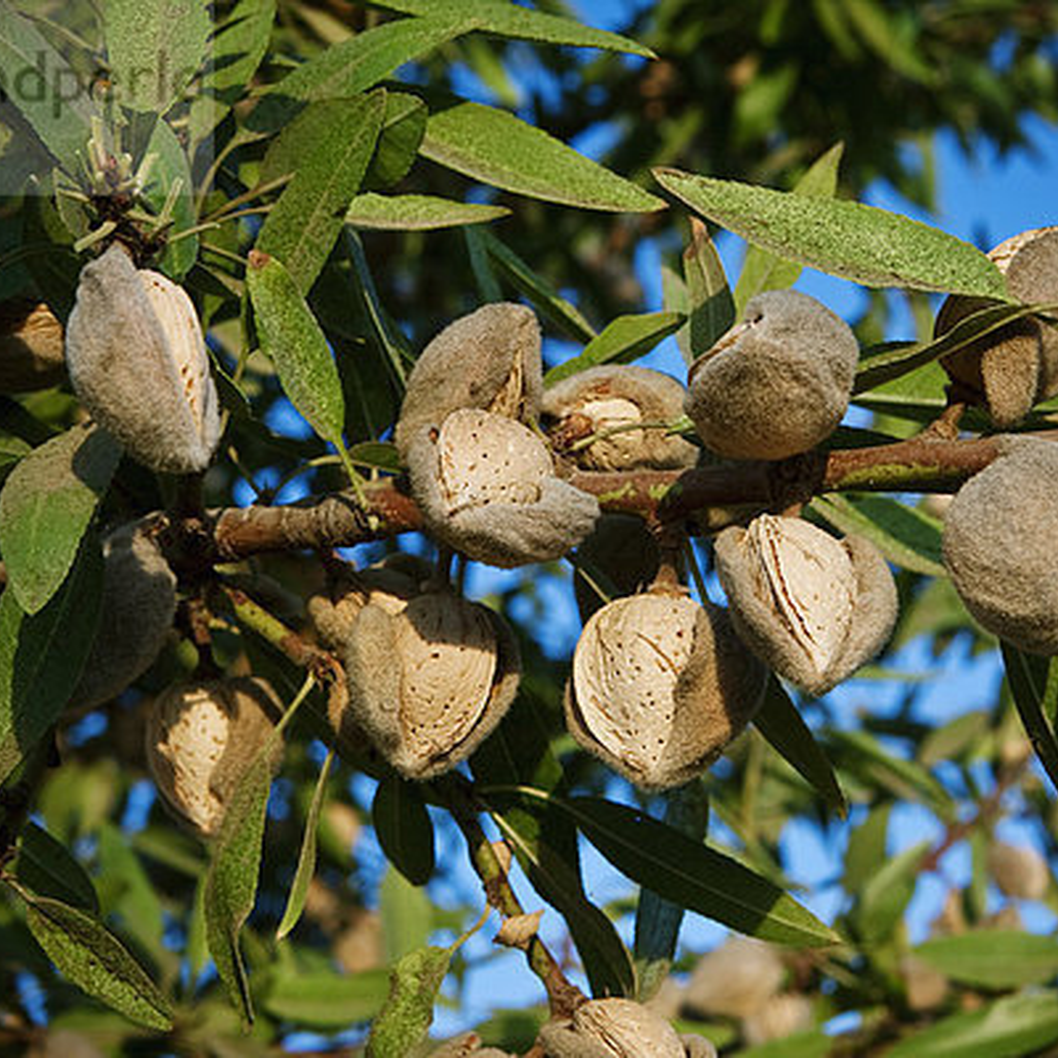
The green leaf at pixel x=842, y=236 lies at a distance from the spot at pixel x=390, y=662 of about eleven centimetres.
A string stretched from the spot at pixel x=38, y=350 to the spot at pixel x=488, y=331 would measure twelve centimetres.
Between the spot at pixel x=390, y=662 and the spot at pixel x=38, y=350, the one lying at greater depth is the spot at pixel x=38, y=350.
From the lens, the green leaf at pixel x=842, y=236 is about forty-two centimetres away.
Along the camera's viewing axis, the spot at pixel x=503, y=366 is forty-four centimetres out.
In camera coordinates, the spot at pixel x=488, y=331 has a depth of forty-four centimetres.
